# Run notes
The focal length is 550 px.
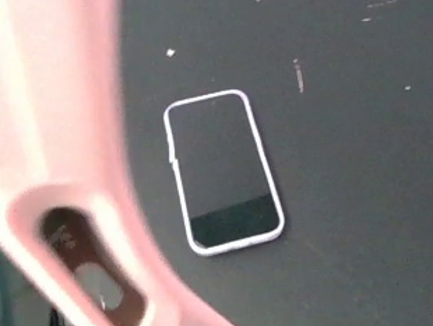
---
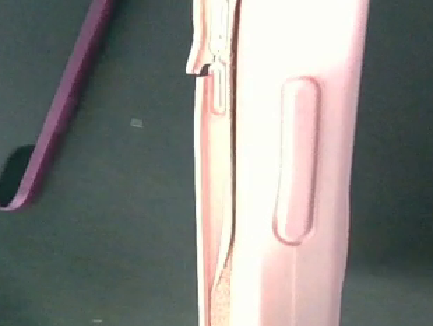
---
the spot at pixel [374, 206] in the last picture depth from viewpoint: 7.1 inches
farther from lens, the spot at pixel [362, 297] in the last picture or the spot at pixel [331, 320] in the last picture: the spot at pixel [362, 297] in the last picture
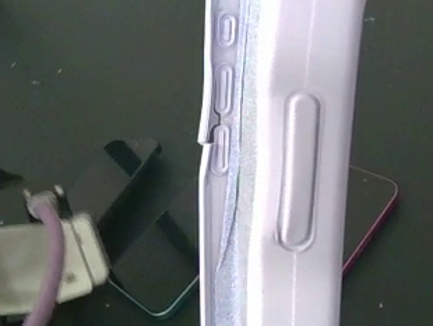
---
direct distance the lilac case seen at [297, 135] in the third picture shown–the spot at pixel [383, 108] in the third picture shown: 16.1 inches
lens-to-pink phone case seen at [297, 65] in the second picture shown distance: 2.1 inches
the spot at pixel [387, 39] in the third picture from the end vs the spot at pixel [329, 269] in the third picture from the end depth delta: 4.8 inches
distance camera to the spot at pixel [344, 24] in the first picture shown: 21.7 inches
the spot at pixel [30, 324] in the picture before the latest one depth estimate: 9.8 inches
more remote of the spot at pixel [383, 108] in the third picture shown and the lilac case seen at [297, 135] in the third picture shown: the spot at pixel [383, 108] in the third picture shown
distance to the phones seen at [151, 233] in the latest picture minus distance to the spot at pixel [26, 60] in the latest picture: -11.1 inches
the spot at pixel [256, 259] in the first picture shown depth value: 16.7 inches
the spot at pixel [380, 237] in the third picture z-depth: 14.3 inches
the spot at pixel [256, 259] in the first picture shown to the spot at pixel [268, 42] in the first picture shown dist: 9.1 inches
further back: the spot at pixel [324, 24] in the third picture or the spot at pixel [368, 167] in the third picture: the spot at pixel [368, 167] in the third picture
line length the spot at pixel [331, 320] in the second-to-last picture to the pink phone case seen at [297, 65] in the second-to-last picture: 1.2 inches
